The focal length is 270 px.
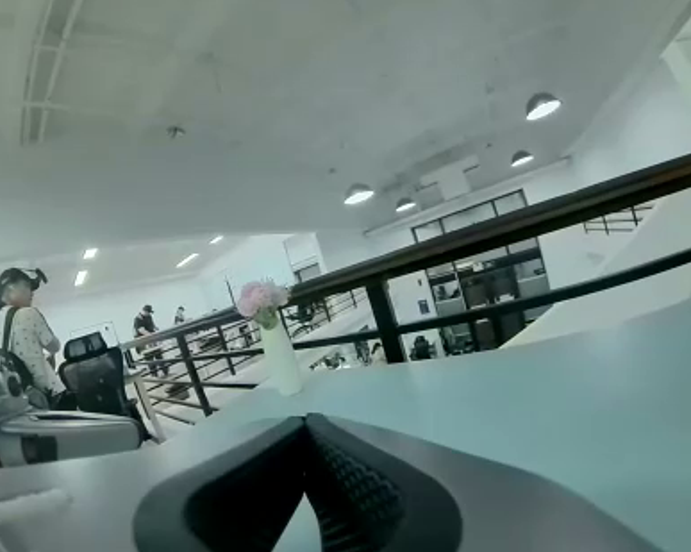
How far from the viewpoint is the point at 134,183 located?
8.861 feet

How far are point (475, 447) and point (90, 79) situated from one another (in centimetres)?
367.0

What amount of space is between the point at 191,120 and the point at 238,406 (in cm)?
381.6

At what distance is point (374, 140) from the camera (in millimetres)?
5121

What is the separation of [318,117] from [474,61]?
2.547 m

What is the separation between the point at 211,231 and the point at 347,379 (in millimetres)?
3704

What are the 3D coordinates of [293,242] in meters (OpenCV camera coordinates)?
(-1.116, -0.747, 5.760)

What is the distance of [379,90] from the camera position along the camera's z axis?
373.1 centimetres

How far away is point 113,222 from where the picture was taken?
2473 millimetres

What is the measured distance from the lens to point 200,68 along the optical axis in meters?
2.294

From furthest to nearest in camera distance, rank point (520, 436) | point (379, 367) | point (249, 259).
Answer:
point (249, 259), point (379, 367), point (520, 436)

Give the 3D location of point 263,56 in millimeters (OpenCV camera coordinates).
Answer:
(-848, -2507, 2492)

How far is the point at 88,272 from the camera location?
4.143m

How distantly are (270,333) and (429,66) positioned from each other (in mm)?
4465

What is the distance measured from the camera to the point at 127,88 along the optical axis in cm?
200.4

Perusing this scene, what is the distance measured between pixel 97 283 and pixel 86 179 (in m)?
3.311

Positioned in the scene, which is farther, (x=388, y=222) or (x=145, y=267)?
(x=388, y=222)

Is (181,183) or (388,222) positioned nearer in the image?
(181,183)

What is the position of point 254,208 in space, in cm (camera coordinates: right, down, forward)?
(-152.5, -117.0, 434.0)

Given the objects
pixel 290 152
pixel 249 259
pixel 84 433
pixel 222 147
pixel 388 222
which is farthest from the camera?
pixel 388 222

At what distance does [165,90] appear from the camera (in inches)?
90.97

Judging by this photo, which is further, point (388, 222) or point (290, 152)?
point (388, 222)

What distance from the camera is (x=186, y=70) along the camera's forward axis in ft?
7.281
